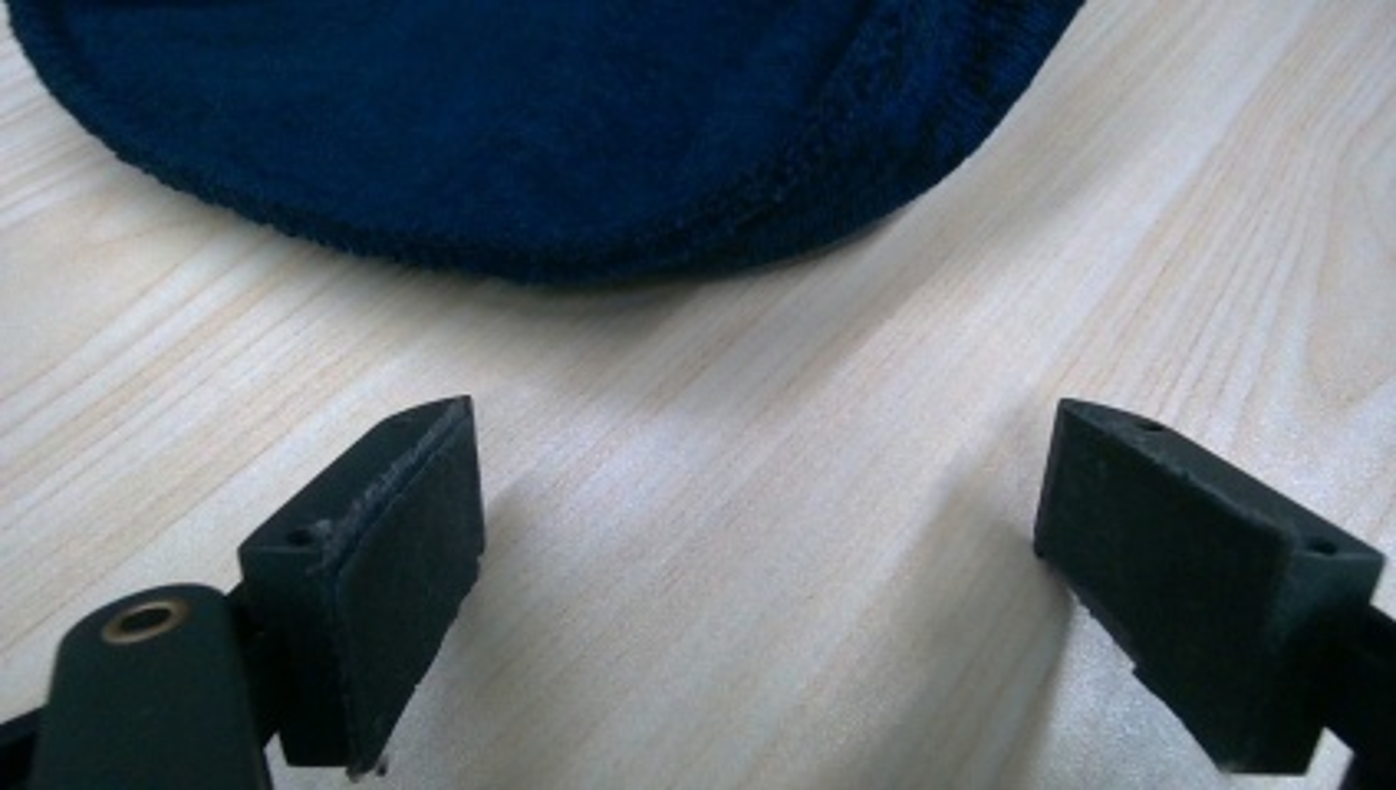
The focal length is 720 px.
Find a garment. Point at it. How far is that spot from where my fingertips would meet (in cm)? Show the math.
Where the fingertips would meet: at (759, 442), depth: about 11.4 cm
Garment: at (544, 133), depth: about 12.7 cm
Forward = object depth - fingertip depth = 12.7 - 11.4 = 1.3 cm
Right of the fingertips: about -3.7 cm
Down from the fingertips: about -5.4 cm
Total distance = sqrt(forward^2 + right^2 + down^2) = sqrt(1.3^2 + (-3.7)^2 + (-5.4)^2) = 6.7 cm
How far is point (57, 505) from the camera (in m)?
0.106
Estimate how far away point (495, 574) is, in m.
0.102
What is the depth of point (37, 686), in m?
0.086
